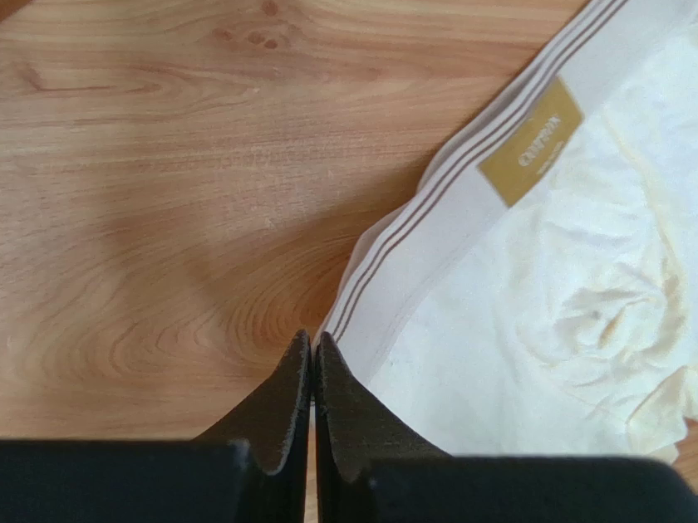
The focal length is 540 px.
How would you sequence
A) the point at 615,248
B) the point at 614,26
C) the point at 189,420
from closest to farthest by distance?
the point at 189,420 → the point at 614,26 → the point at 615,248

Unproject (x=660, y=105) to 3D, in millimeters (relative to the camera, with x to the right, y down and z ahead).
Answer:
(141, -71, 255)

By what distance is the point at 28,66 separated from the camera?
155 mm

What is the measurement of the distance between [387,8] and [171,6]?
0.076 meters

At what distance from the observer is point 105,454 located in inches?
1.27

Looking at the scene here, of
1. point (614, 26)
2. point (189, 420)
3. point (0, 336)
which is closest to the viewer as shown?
point (0, 336)

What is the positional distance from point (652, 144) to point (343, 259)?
15.8cm

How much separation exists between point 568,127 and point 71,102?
19.3cm

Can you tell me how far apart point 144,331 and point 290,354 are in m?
0.089

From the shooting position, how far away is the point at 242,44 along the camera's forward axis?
178mm

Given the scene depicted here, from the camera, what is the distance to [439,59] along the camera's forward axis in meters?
0.209

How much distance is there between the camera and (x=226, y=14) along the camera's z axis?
0.174m

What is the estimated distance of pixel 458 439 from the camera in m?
0.258

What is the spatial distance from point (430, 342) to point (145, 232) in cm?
12.9

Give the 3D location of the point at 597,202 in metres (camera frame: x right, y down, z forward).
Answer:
(0.112, -0.026, 0.251)

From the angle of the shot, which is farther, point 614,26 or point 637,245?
point 637,245

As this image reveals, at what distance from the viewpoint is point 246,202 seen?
0.192 m

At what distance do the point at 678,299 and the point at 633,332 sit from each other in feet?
0.102

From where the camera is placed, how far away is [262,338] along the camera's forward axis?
8.18 inches

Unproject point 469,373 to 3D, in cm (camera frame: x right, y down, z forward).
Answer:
(5.5, 5.2, 25.2)

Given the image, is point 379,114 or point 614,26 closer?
point 379,114

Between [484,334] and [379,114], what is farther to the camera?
[484,334]

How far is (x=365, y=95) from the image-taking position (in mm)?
200
